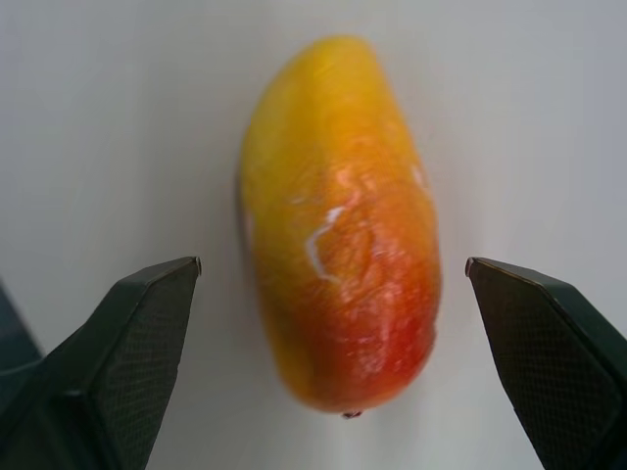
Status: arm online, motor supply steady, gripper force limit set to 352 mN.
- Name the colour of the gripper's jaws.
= Black
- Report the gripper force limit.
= 352 mN
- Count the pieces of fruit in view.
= There is one piece of fruit.
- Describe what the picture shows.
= A shiny yellow, orange and red mango-like fruit lies on a pale surface between two black gripper fingers.
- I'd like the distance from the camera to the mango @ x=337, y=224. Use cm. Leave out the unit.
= 8.2
